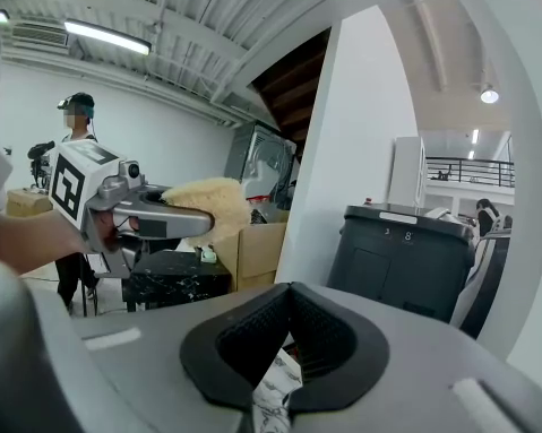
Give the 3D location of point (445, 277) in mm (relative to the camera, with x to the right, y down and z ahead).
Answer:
(553, 213, 374)

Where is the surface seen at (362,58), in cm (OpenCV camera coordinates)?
(64.2, -116.9, 84.4)

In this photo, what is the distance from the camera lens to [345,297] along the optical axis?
8.3 cm

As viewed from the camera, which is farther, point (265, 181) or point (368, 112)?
point (265, 181)

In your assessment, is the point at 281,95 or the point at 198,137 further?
the point at 198,137

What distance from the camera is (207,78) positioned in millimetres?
2072

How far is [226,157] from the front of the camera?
340.2 cm

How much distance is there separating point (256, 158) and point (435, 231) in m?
1.489

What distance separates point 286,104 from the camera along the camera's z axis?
1918 millimetres

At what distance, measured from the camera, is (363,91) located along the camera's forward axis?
89.9cm

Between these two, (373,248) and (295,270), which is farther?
(295,270)

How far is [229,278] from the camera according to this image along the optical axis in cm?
87.8

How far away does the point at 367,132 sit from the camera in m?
0.993

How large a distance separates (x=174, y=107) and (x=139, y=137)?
2.702 feet

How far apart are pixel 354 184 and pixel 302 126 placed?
1519mm

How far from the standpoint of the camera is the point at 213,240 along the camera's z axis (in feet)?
0.630

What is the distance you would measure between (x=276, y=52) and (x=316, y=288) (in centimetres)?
189.7
